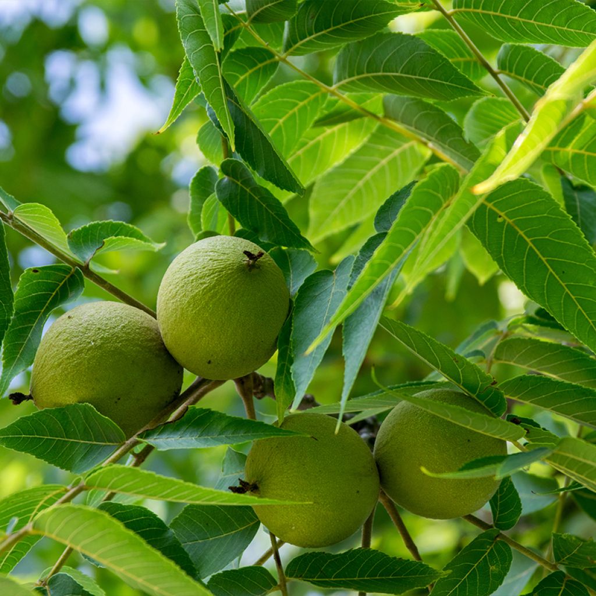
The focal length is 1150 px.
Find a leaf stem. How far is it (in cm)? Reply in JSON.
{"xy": [347, 100], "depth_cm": 52.1}
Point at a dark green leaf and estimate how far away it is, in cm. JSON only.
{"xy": [209, 430], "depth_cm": 41.7}
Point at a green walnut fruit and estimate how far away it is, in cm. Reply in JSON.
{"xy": [106, 364], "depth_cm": 45.5}
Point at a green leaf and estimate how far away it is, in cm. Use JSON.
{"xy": [165, 488], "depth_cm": 37.4}
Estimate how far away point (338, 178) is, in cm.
59.2
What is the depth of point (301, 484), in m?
0.438
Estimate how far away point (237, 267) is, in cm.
44.7
